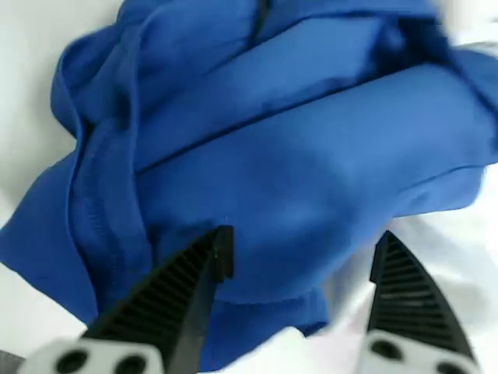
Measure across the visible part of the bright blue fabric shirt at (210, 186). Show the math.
True size: about 18.4 cm
Edge pixels: (32, 186), (479, 186)
Apparent size = 479 - 32 = 447 px
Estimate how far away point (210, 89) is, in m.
0.13
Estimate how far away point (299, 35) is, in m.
0.12
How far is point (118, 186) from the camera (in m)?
0.13
